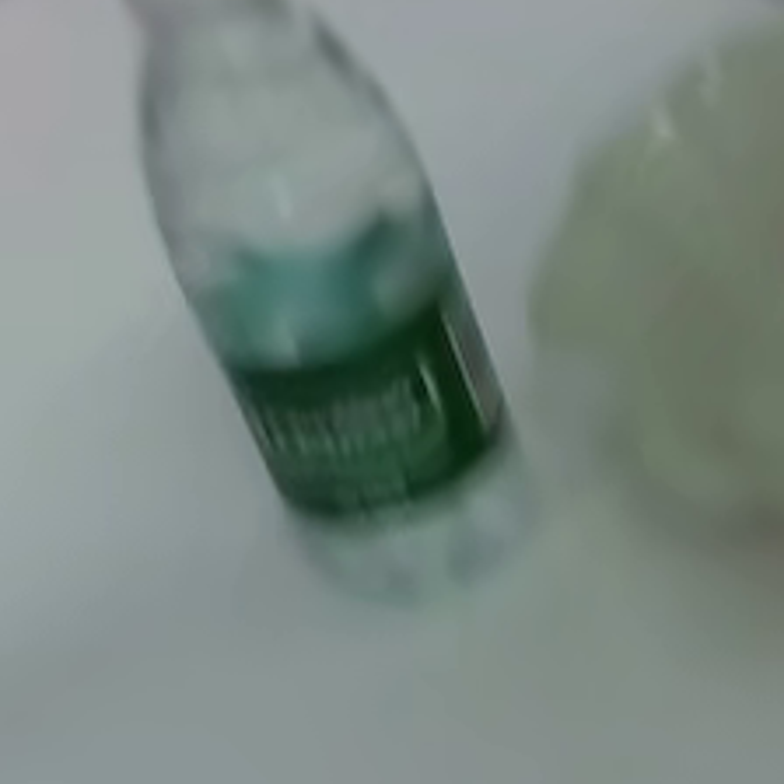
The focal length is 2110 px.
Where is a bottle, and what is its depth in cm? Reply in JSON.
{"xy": [299, 218], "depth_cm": 44.3}
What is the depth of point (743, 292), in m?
0.533
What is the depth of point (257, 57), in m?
0.427
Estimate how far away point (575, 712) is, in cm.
46.2
